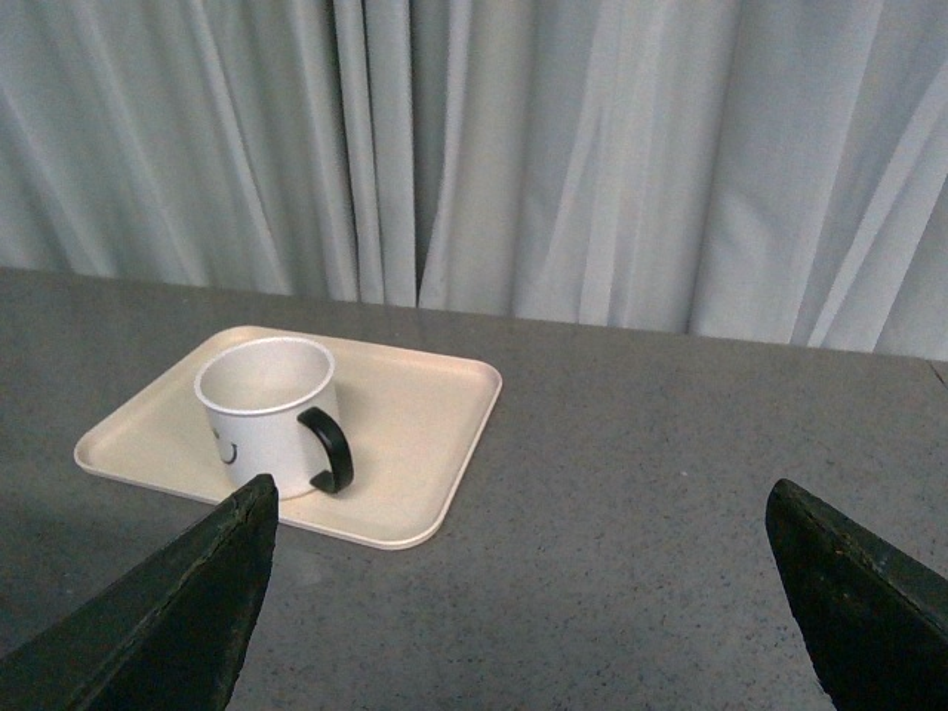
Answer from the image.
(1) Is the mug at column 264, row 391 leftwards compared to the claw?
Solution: Yes
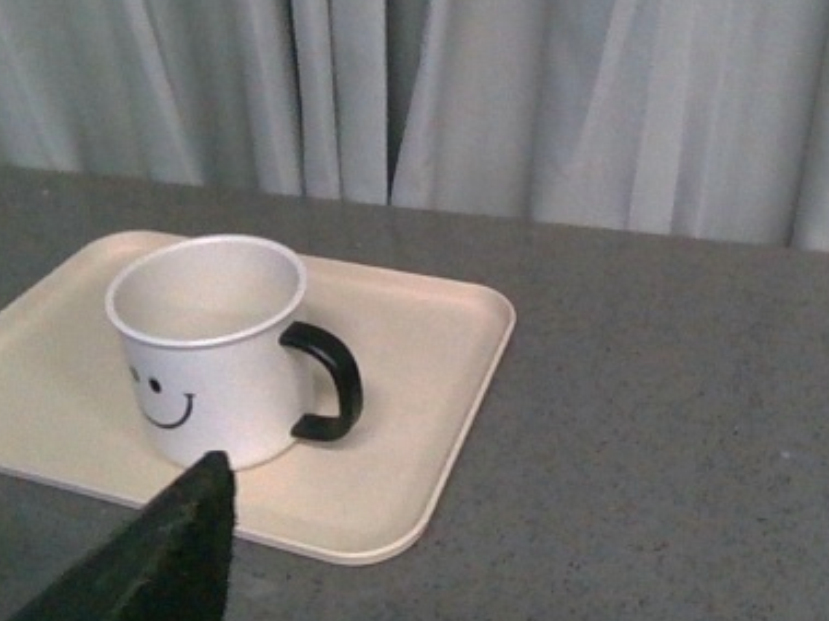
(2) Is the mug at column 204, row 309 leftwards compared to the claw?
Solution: Yes
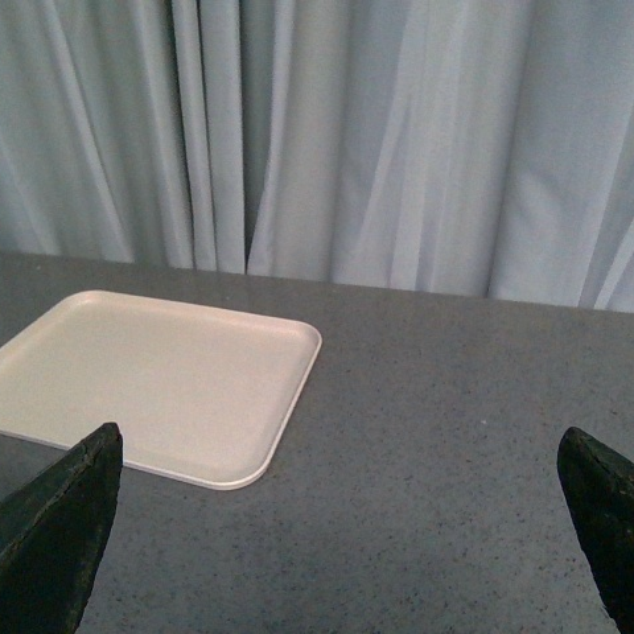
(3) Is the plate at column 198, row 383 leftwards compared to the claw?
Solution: Yes
